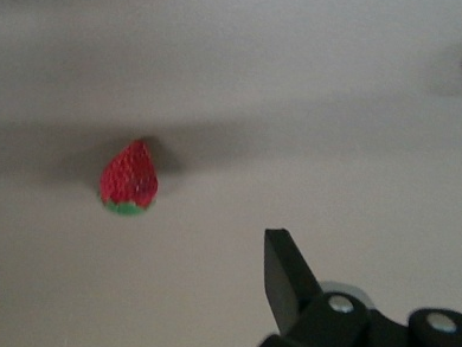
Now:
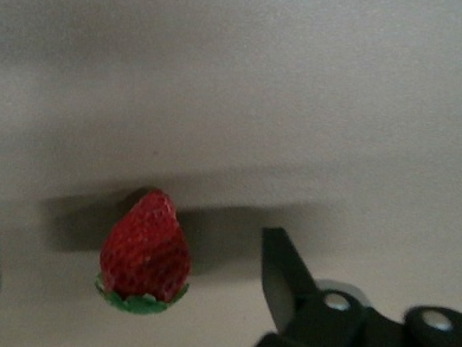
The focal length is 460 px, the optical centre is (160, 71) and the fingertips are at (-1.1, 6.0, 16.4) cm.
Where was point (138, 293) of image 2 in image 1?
[125, 200]
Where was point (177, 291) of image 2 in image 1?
[149, 201]
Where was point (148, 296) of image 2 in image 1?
[131, 202]
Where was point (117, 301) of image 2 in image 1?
[111, 206]
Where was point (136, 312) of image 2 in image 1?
[122, 214]
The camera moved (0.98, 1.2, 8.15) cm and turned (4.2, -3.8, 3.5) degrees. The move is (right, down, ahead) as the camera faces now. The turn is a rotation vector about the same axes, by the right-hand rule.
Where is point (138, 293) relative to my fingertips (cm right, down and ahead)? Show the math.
Same point in image 1: (125, 200)
Lens distortion: small
Corrected for the turn = (125, 200) rotated by (-4.2, 3.8, -3.5) degrees = (164, 238)
Shift in y = 238 - 293 = -55 px
Pixels from centre = 238 - 71 = 167 px
Depth = (focal length * move down - pixels from centre * move ahead) / shift = (460 * 1.2 - 167 * 8.15) / (-55) = (552 - 1361.05) / (-55) = -809.05 / (-55) = 14.7 cm
Right of the camera = (x - centre x) * depth / focal length = (138 - 160) * 14.7 / 460 = -0.7 cm
Down from the camera = (y - centre y) * depth / focal length = (293 - 71) * 14.7 / 460 = 7.1 cm
From the fingertips = (right, down, depth) - fingertips = (-0.7, 7.1, 14.7) - (-1.1, 6.0, 16.4) = (0.4, 1.1, -1.7) cm
Between the fingers? yes
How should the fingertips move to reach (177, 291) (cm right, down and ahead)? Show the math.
Same point in image 1: (149, 201)
Lens distortion: small
Corrected for the turn = (149, 201) rotated by (-4.2, 3.8, -3.5) degrees = (189, 238)
Shift in y = 238 - 291 = -53 px
Pixels from centre = 238 - 71 = 167 px
Depth = (focal length * move down - pixels from centre * move ahead) / shift = (460 * 1.2 - 167 * 8.15) / (-53) = (552 - 1361.05) / (-53) = -809.05 / (-53) = 15.3 cm
Right of the camera = (x - centre x) * depth / focal length = (177 - 160) * 15.3 / 460 = 0.6 cm
Down from the camera = (y - centre y) * depth / focal length = (291 - 71) * 15.3 / 460 = 7.3 cm
From the fingertips = (right, down, depth) - fingertips = (0.6, 7.3, 15.3) - (-1.1, 6.0, 16.4) = (1.7, 1.3, -1.1) cm
Between the fingers? maybe
